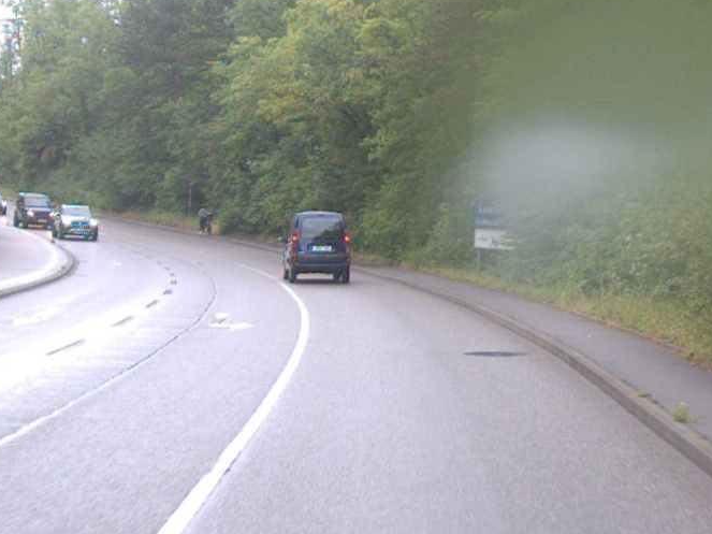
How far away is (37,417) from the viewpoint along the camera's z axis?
561 inches

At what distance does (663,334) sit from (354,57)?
42.0 meters

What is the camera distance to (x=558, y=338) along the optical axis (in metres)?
22.7

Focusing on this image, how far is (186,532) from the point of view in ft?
29.1

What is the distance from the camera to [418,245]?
55003mm

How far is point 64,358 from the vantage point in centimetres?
2011

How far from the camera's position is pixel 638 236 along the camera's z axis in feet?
105

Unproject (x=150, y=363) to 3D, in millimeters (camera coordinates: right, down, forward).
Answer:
(-2314, 1032, 19773)

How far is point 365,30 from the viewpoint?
55.9 meters

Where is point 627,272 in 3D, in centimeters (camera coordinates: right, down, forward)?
(489, 9, 3097)

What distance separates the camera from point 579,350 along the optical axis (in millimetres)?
20225

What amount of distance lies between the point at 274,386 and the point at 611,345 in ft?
18.3

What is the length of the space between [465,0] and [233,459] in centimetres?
4032

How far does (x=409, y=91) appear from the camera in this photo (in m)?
55.7

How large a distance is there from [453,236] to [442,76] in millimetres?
4893

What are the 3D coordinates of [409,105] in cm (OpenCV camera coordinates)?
(175, -504, 5660)
